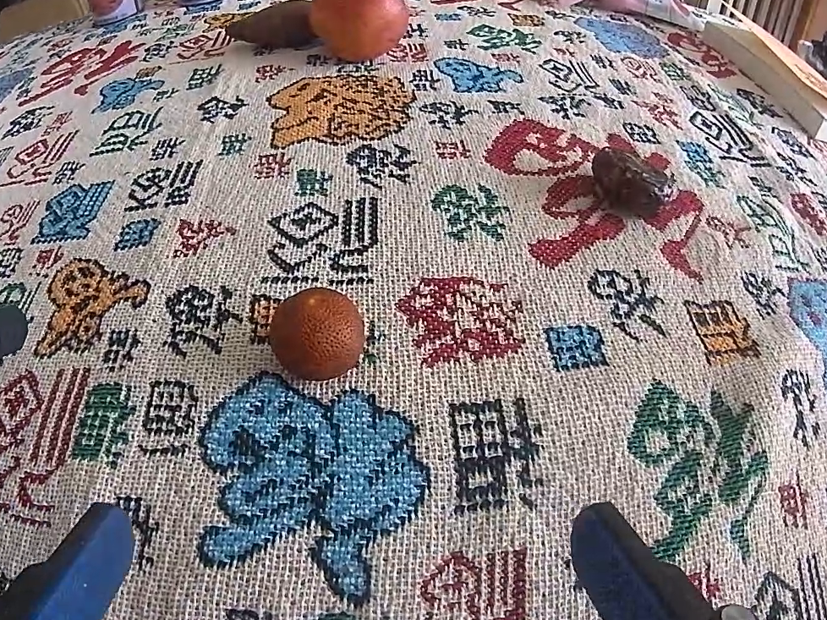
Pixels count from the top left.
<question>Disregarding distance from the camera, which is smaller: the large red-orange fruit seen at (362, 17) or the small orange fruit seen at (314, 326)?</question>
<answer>The small orange fruit.</answer>
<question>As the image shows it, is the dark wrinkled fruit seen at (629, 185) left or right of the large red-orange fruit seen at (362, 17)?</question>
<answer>Right.</answer>
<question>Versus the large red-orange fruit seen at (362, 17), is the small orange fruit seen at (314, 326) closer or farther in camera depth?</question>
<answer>Closer.</answer>
